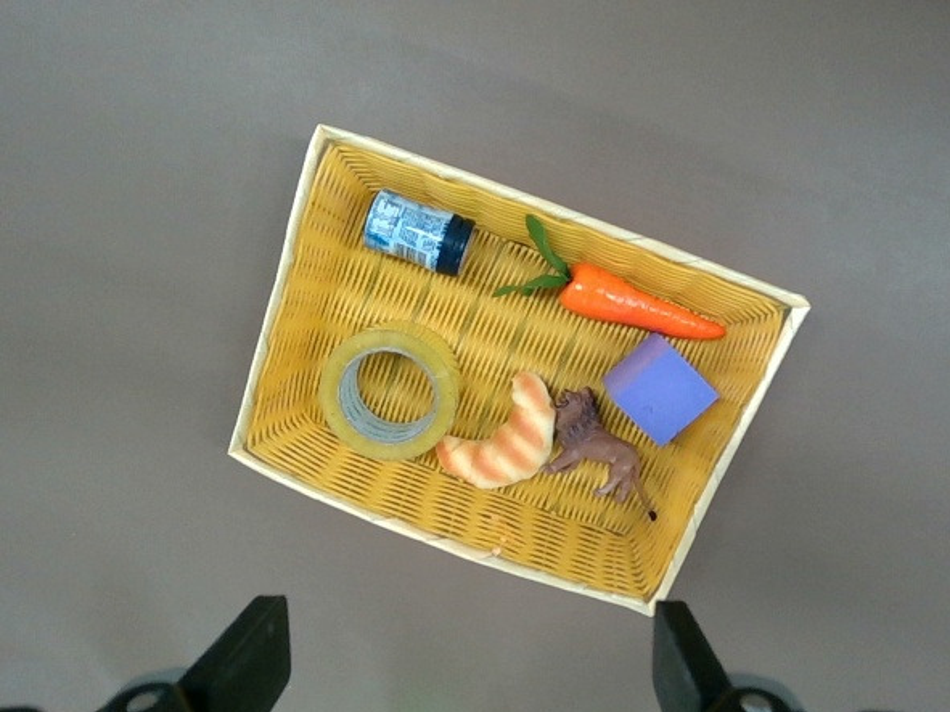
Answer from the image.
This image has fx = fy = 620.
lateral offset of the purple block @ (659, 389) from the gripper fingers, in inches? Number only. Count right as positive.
4.8
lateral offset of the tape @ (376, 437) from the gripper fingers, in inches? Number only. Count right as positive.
-4.1
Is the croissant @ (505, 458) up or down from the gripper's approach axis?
down
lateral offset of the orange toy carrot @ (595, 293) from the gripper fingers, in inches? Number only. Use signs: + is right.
3.0
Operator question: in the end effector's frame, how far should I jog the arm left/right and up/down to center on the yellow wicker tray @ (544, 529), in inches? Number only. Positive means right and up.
(1.5, -4.4)
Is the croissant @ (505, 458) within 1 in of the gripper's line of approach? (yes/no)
No
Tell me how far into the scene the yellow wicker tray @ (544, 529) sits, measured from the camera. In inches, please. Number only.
22.0
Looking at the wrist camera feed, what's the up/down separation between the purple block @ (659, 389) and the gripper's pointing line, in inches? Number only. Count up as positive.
0.8
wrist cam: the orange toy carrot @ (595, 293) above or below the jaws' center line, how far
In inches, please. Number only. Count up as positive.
3.8
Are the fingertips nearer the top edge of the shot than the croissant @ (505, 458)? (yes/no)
No
